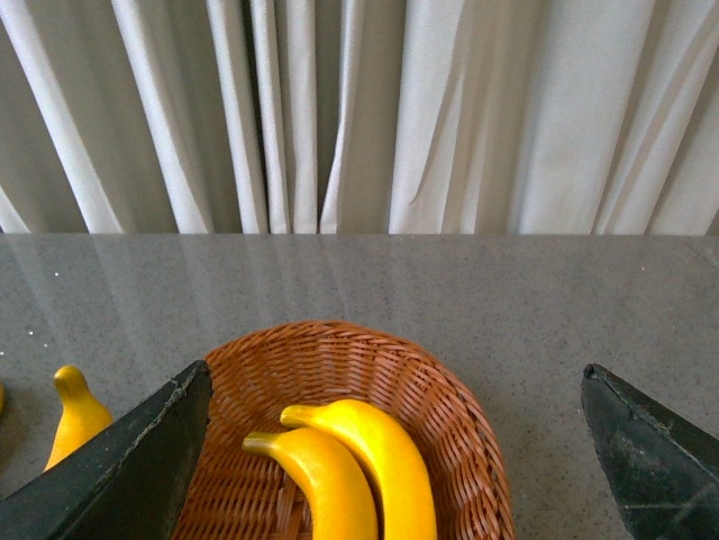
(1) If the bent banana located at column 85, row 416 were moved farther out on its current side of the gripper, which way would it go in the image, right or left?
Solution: left
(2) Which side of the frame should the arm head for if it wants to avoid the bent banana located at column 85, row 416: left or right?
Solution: right
